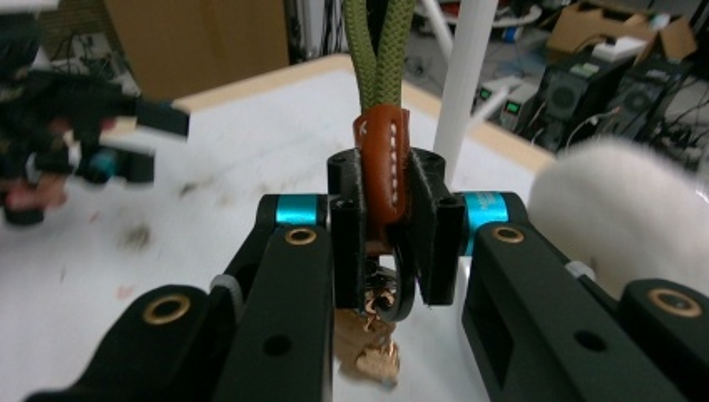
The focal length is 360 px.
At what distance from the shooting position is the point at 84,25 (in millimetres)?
1900

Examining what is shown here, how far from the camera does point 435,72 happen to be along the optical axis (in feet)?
7.006

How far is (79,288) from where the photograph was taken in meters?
0.263

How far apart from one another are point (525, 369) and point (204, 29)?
1.694m

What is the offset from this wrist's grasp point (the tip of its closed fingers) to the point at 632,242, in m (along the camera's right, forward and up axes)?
(0.094, 0.021, -0.009)

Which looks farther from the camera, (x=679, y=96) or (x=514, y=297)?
(x=679, y=96)

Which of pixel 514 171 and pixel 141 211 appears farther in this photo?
pixel 514 171

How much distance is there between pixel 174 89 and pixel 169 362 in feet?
5.667

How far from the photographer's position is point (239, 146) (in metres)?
0.402

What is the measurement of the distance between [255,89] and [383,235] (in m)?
0.466

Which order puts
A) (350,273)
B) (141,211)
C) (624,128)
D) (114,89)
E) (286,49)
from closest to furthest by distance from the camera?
1. (350,273)
2. (114,89)
3. (141,211)
4. (624,128)
5. (286,49)

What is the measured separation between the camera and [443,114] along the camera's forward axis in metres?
0.250

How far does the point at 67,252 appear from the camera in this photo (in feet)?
0.948

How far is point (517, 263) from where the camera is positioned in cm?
6.5

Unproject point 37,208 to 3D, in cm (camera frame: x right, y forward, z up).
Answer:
(-24.4, 27.8, -0.6)

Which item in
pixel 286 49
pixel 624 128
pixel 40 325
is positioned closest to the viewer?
pixel 40 325

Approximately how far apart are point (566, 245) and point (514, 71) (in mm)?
2220

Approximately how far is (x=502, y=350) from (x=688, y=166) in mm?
1950

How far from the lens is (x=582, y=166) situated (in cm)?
15.4

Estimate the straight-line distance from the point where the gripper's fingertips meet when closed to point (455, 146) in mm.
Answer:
167

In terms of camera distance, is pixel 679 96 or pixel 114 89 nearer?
pixel 114 89

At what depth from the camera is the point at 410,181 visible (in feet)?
0.317

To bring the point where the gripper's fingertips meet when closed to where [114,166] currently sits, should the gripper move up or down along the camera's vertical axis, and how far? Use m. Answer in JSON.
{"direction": "up", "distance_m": 0.027}

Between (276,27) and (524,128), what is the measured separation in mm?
1163

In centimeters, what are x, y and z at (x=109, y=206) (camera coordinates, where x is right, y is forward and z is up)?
(-22.2, 32.8, -0.6)

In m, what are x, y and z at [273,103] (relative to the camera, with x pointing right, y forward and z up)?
(-0.106, 0.477, 0.128)

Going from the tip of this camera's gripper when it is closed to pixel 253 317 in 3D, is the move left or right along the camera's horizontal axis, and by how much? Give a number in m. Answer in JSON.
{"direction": "left", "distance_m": 0.024}
